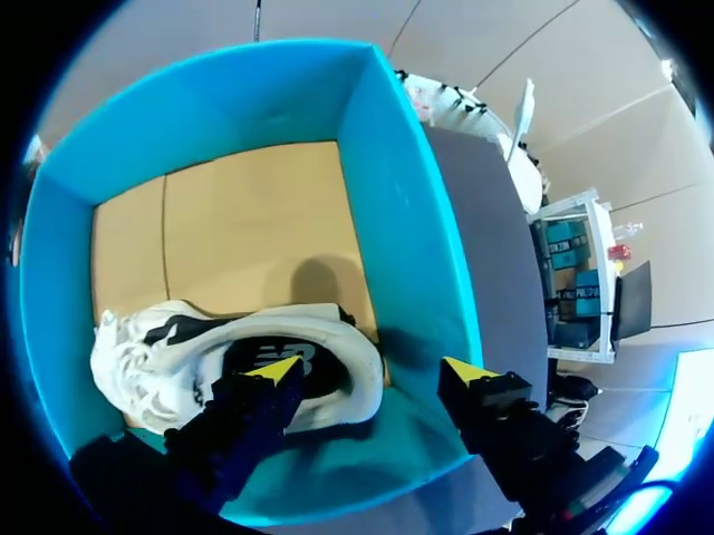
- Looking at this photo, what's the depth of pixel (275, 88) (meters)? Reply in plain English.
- Measured from the camera, pixel (275, 88) is 0.137 meters away.
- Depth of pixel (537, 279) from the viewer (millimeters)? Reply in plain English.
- Pixel (537, 279) sits 338 millimeters from the camera.
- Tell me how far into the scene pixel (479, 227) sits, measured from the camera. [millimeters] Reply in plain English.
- In this image, the depth of pixel (479, 227) is roughly 301 millimeters.
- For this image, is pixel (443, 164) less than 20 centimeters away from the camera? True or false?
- False
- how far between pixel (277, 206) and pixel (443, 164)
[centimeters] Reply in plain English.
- Pixel (277, 206) and pixel (443, 164) are 22.8 centimeters apart.
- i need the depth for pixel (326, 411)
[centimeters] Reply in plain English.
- Looking through the camera, pixel (326, 411) is about 12.5 centimeters away.
